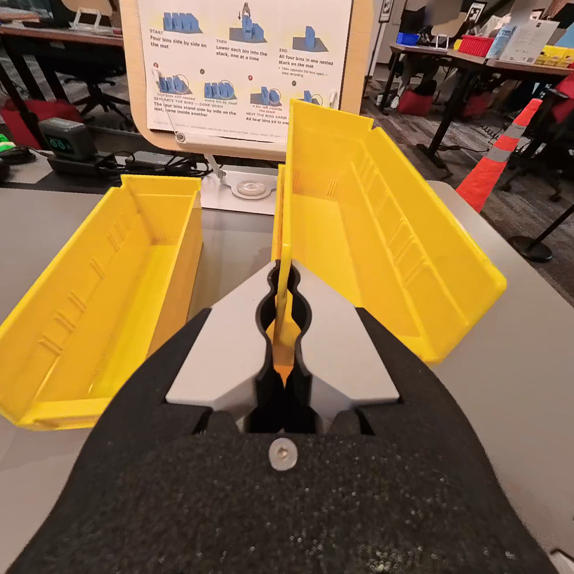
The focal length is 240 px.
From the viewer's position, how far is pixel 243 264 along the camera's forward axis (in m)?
0.38

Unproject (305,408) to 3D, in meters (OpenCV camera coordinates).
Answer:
(0.019, 0.123, 0.242)

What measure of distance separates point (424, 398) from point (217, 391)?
56mm

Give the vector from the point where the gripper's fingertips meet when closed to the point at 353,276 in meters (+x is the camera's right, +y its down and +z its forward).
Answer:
(0.068, 0.004, 0.095)

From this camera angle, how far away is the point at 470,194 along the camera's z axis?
1.56m

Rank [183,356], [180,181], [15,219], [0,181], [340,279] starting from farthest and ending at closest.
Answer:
[0,181] → [15,219] → [180,181] → [340,279] → [183,356]

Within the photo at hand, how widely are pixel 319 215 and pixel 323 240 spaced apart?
52 millimetres

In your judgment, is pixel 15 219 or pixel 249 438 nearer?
pixel 249 438

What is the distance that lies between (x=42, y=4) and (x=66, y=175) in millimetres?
7843

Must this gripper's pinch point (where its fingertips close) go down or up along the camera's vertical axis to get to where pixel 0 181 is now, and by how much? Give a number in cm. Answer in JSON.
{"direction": "up", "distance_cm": 19.3}

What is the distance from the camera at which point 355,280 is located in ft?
0.80

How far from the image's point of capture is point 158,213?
0.36 metres

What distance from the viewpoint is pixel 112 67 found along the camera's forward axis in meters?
2.21

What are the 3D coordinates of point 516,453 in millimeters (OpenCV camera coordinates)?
(226, 164, 237)

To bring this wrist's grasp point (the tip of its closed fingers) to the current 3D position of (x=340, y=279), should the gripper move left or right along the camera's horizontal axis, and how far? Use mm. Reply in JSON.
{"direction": "right", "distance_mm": 54}

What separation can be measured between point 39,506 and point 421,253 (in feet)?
1.13

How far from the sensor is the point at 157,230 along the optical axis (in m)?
0.38

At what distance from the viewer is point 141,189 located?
340 millimetres

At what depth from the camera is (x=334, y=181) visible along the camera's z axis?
0.33 m

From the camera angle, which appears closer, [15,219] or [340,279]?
[340,279]

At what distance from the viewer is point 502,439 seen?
0.24 m

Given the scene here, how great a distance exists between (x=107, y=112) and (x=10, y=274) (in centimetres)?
312.8

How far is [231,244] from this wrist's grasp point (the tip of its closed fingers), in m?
0.28

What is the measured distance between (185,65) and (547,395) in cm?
62.9

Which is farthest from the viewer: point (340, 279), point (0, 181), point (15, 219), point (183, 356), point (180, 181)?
point (0, 181)

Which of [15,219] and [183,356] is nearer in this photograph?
[183,356]

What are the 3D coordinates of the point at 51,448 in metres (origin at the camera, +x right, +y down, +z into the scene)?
(-0.206, 0.141, 0.210)
